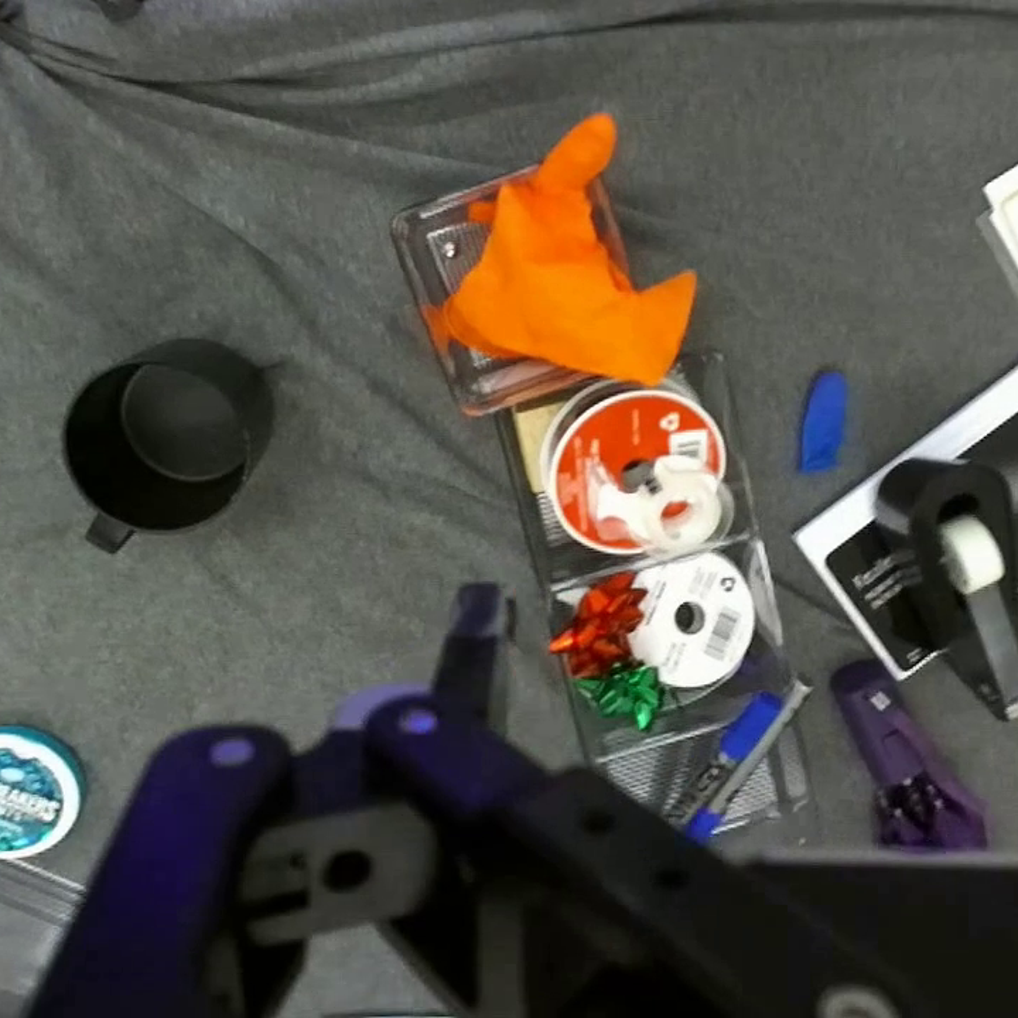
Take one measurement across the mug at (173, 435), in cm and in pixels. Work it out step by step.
True size ≈ 10.0 cm
Edges: (68, 469), (272, 405)
Apparent size = √((272 - 68)² + (469 - 405)²) = 214 px
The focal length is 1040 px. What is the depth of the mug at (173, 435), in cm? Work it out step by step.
Distance = focal length × true size / apparent size = 1040 × 10.0 / 214 = 48.6 cm
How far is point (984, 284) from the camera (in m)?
0.607
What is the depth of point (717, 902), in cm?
8.0
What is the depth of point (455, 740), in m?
0.112
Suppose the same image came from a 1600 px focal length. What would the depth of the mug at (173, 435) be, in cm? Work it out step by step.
Distance = focal length × true size / apparent size = 1600 × 10.0 / 214 = 74.8 cm
